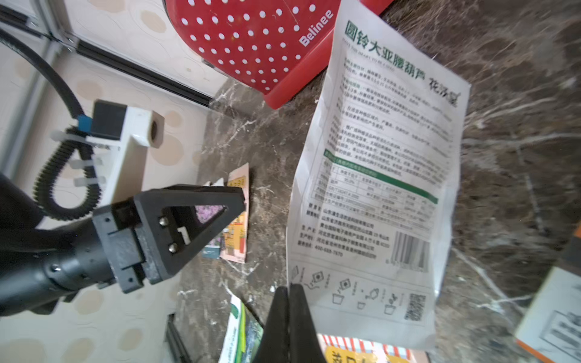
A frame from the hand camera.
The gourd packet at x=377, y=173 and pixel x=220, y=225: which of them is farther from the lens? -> Pixel x=220, y=225 is further.
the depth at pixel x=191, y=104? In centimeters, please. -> It's 78.9 centimeters away.
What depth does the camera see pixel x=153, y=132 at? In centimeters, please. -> 19.5 centimeters, roughly.
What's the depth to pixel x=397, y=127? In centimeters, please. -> The depth is 13.0 centimeters.
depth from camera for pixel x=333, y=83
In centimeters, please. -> Looks like 12.0 centimeters.
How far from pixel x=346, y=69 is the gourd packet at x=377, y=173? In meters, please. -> I get 0.062 meters.
